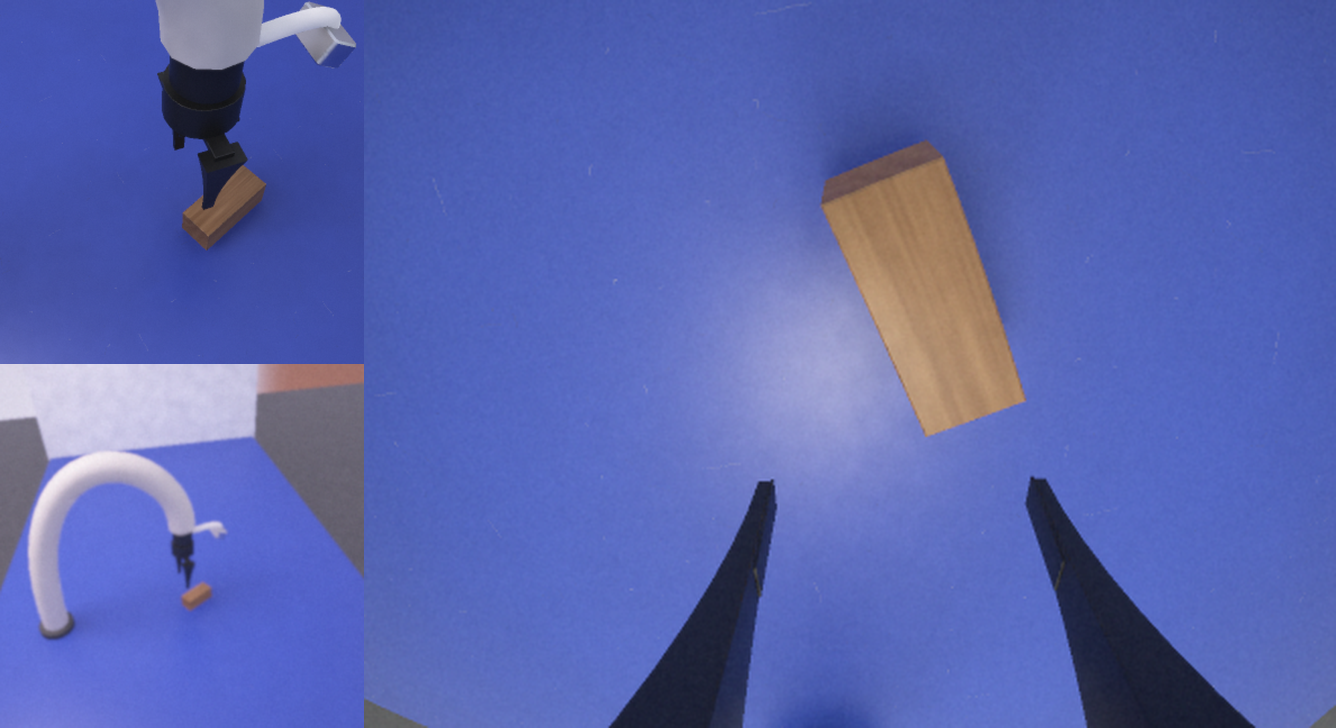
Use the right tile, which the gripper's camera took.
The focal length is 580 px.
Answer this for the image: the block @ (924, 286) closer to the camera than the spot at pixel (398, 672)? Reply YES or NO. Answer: YES
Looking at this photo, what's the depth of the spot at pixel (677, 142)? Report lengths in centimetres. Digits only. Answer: 17.1
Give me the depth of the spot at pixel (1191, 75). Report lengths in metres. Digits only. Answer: 0.157
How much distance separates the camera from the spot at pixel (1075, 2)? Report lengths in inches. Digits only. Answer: 5.8
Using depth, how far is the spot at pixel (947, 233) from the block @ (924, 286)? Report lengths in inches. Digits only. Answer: 0.6
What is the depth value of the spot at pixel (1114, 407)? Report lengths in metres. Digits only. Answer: 0.222
